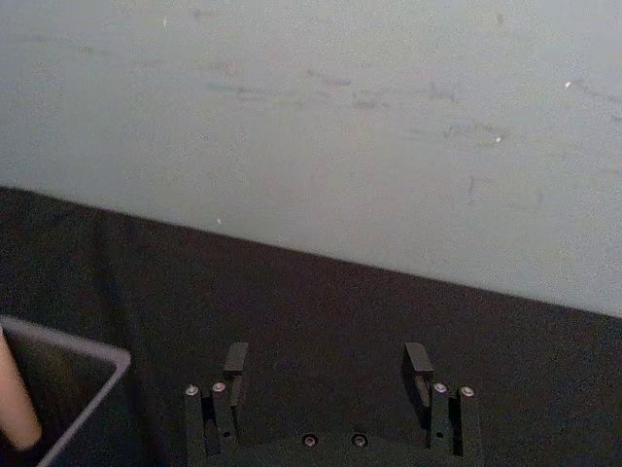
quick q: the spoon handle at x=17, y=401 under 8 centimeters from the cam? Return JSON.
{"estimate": false}
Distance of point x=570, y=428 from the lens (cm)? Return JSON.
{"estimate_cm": 27.0}
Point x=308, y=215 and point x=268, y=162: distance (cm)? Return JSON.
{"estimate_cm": 6.9}
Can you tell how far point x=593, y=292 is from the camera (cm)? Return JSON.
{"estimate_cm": 38.7}
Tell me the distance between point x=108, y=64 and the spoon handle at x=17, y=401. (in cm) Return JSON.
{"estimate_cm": 33.9}
